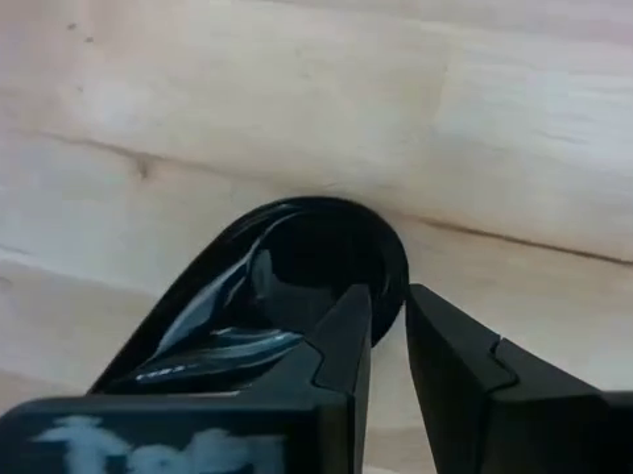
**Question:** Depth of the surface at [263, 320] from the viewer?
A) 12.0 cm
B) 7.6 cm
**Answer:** A) 12.0 cm

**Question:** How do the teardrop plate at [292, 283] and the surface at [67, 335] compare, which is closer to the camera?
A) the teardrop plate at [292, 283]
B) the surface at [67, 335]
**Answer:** A) the teardrop plate at [292, 283]

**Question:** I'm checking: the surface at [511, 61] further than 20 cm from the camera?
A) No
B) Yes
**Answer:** A) No

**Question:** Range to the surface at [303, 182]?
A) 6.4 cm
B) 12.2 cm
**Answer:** B) 12.2 cm

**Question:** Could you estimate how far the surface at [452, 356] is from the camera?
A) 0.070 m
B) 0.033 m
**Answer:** A) 0.070 m

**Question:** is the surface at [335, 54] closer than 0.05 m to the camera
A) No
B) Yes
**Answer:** A) No

